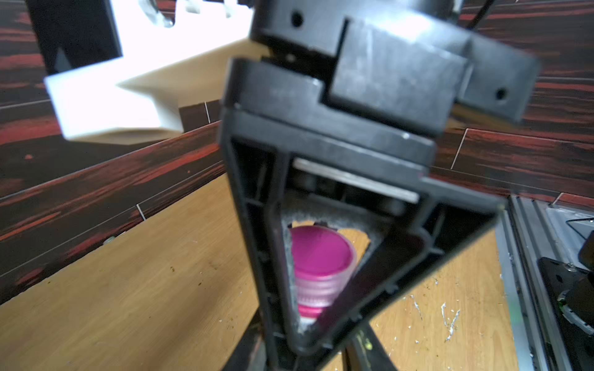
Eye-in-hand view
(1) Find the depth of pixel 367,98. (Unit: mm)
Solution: Maybe 48 millimetres.
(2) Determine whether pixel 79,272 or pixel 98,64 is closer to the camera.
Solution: Pixel 98,64 is in front.
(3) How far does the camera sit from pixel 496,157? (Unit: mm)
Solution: I'd estimate 512 millimetres.
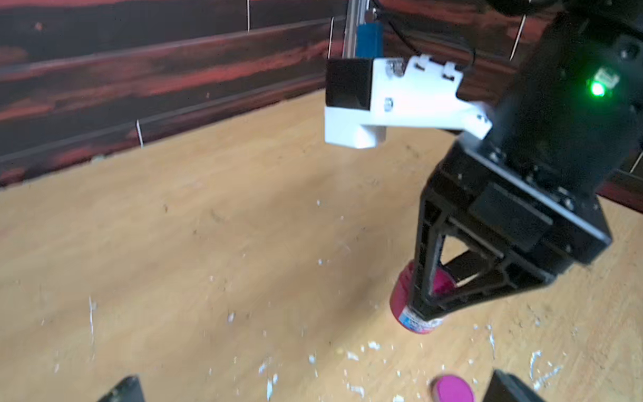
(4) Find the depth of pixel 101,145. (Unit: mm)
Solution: Maybe 559 millimetres.
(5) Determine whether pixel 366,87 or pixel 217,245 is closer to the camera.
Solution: Pixel 366,87 is in front.
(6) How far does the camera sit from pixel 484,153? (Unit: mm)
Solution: I'd estimate 149 millimetres.
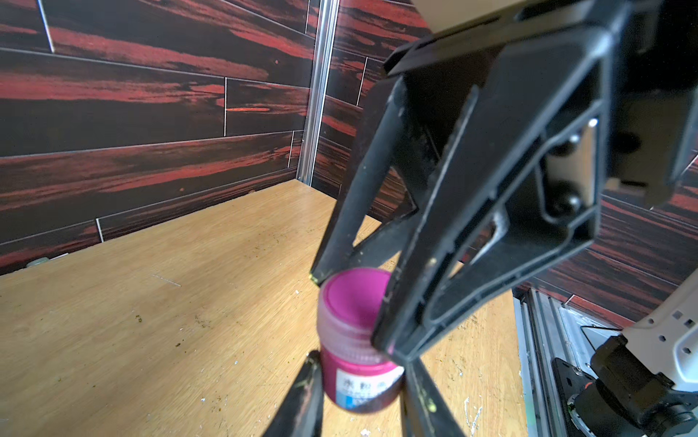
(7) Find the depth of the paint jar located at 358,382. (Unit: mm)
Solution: Maybe 72 millimetres.
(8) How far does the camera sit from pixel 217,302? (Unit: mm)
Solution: I'd estimate 371 millimetres.
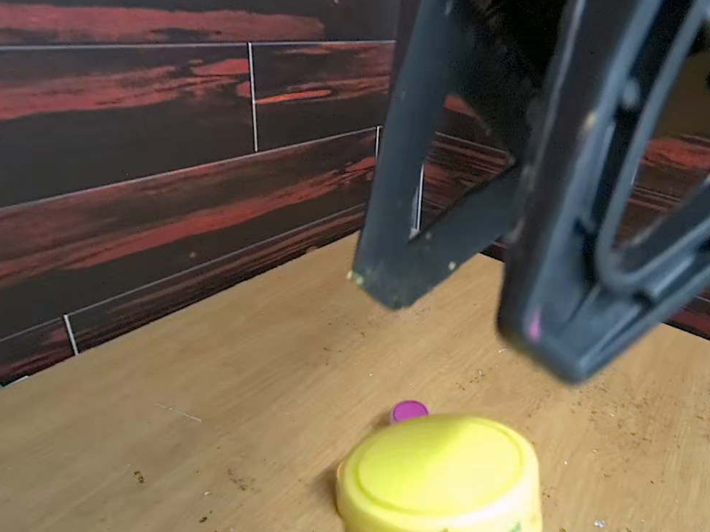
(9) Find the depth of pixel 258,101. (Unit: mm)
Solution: Maybe 592 millimetres.
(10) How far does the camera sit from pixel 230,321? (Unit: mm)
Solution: I'd estimate 576 millimetres.
